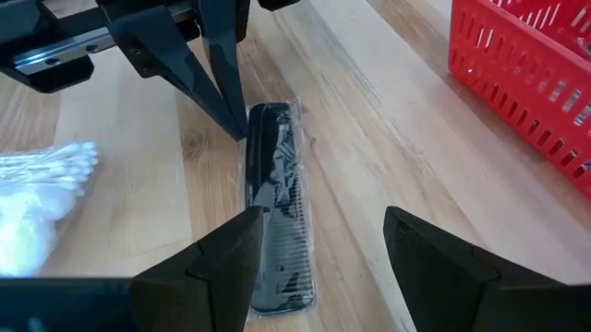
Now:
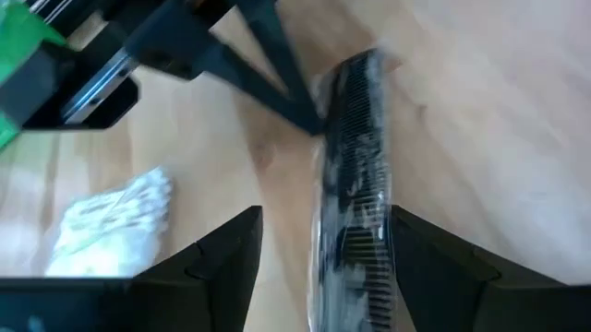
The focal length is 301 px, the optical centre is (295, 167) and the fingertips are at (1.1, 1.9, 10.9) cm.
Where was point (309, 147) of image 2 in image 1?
[234, 148]
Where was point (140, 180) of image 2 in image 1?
[71, 147]
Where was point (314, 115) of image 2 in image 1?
[243, 126]
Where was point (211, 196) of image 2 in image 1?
[135, 176]
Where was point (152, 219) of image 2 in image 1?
[75, 181]
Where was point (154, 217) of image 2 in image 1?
[77, 179]
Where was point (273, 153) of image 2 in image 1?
[203, 150]
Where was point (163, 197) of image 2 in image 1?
[89, 167]
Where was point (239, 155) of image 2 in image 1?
[171, 147]
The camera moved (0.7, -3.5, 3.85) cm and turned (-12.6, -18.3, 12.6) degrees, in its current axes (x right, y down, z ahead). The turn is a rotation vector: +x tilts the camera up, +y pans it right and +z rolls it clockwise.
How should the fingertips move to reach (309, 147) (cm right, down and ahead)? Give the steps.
Same point in image 1: (234, 148)
Lens distortion: small
With the camera's turn undone = (234, 148) rotated by (12.6, 18.3, -12.6) degrees = (320, 84)
Disparity in y = 84 - 147 = -63 px
Pixels from centre = 84 - 167 = -83 px
Depth = (focal length * move down - pixels from centre * move ahead) / disparity = (301 * (-3.5) - (-83) * 3.85) / (-63) = (-1053.5 - (-319.55)) / (-63) = -733.95 / (-63) = 11.7 cm
Right of the camera = (x - centre x) * depth / focal length = (309 - 295) * 11.7 / 301 = 0.5 cm
Down from the camera = (y - centre y) * depth / focal length = (147 - 167) * 11.7 / 301 = -0.8 cm
Offset = (right, down, depth) - fingertips = (0.5, -0.8, 11.7) - (1.1, 1.9, 10.9) = (-0.6, -2.7, 0.8) cm
If I closed now, would that point be between the fingertips? no
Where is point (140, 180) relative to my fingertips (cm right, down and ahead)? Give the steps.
Same point in image 1: (71, 147)
Lens distortion: small
With the camera's turn undone = (71, 147) rotated by (12.6, 18.3, -12.6) degrees = (186, 121)
Disparity in y = 121 - 180 = -59 px
Pixels from centre = 121 - 167 = -46 px
Depth = (focal length * move down - pixels from centre * move ahead) / disparity = (301 * (-3.5) - (-46) * 3.85) / (-59) = (-1053.5 - (-177.1)) / (-59) = -876.4 / (-59) = 14.9 cm
Right of the camera = (x - centre x) * depth / focal length = (140 - 295) * 14.9 / 301 = -7.7 cm
Down from the camera = (y - centre y) * depth / focal length = (180 - 167) * 14.9 / 301 = 0.6 cm
Offset = (right, down, depth) - fingertips = (-7.7, 0.6, 14.9) - (1.1, 1.9, 10.9) = (-8.8, -1.3, 4.0) cm
If I closed now, would that point be between the fingertips? no
